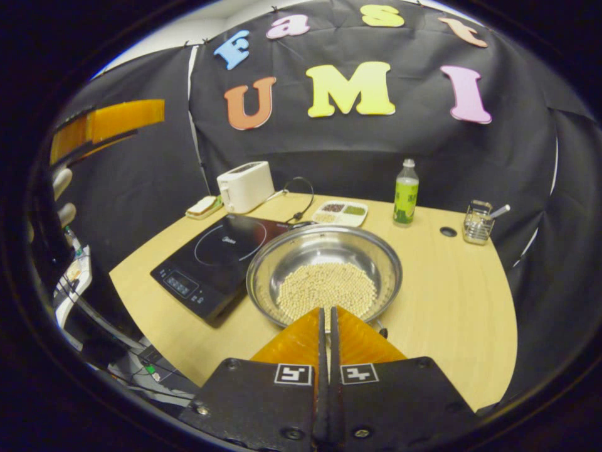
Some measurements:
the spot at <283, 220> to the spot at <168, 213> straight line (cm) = 69.4
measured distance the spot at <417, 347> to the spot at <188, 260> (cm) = 50.3
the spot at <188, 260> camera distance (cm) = 41.7
